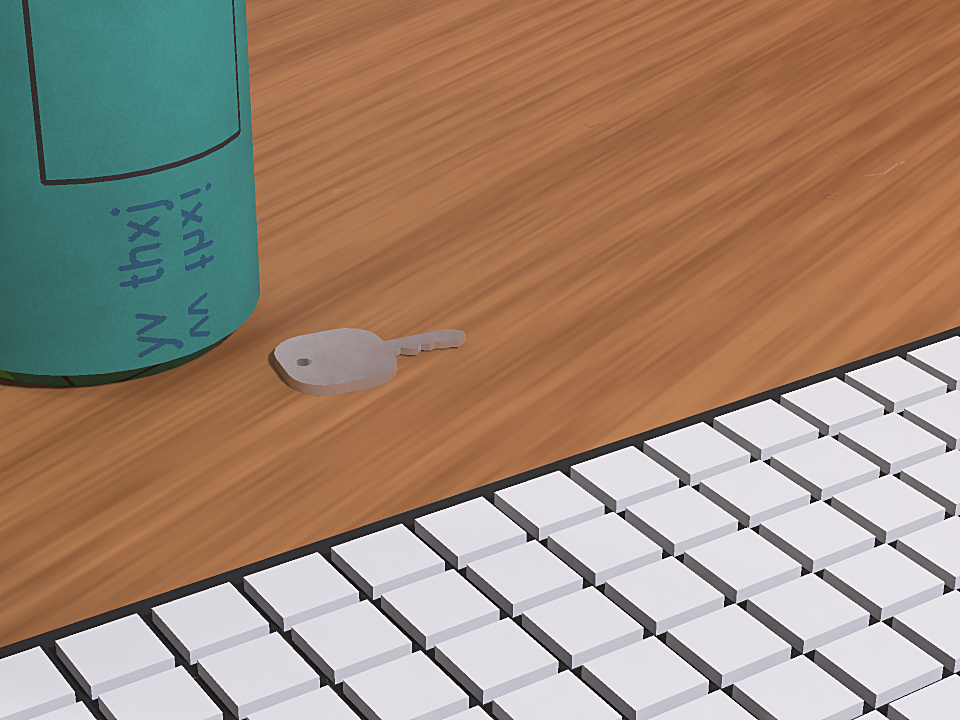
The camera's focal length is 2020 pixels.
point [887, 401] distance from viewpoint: 447 millimeters
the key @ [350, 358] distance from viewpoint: 492 millimeters
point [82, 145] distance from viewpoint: 451 millimeters
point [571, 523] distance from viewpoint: 404 millimeters
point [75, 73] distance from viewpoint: 443 millimeters
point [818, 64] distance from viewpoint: 692 millimeters
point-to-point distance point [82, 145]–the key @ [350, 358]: 85 millimeters
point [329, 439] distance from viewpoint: 463 millimeters
